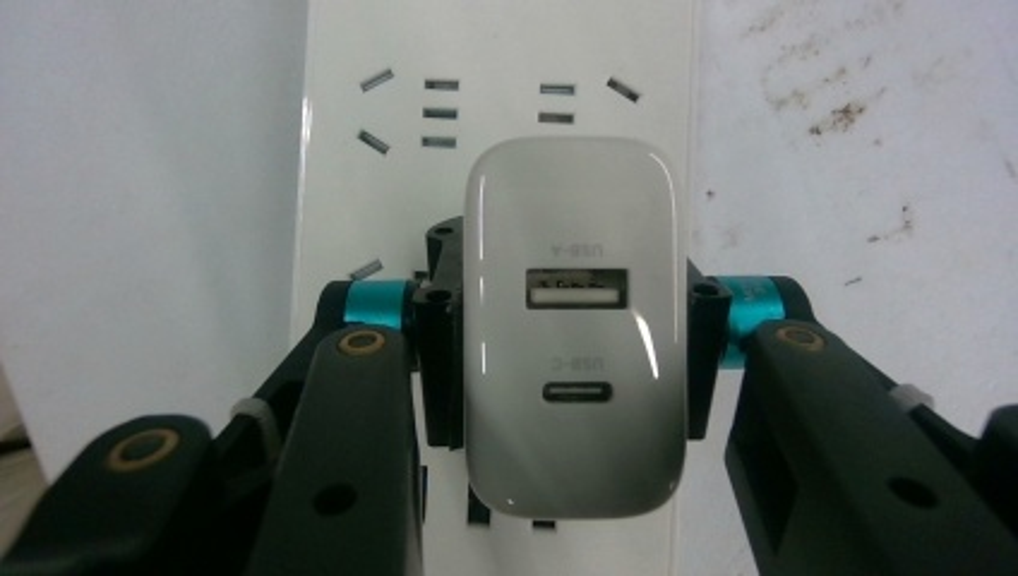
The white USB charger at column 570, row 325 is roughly 1.4 inches across.
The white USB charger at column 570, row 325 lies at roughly 3.3 inches from the camera.
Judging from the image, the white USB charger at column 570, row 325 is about 2.3 inches long.
